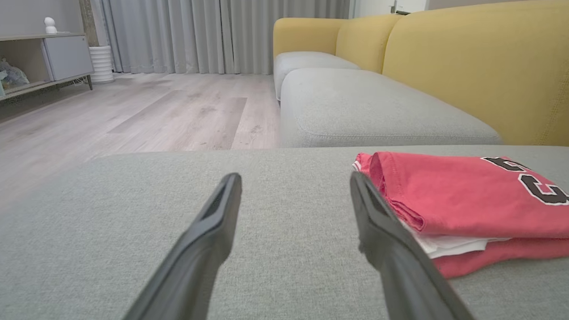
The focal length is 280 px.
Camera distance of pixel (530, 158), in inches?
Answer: 16.9 in
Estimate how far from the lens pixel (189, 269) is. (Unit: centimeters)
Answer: 6.6 cm
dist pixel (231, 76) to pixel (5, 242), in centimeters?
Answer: 326.4 cm
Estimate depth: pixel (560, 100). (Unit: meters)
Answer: 0.610 m
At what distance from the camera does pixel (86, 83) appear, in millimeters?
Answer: 2815 mm
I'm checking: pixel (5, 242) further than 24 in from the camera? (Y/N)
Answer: N
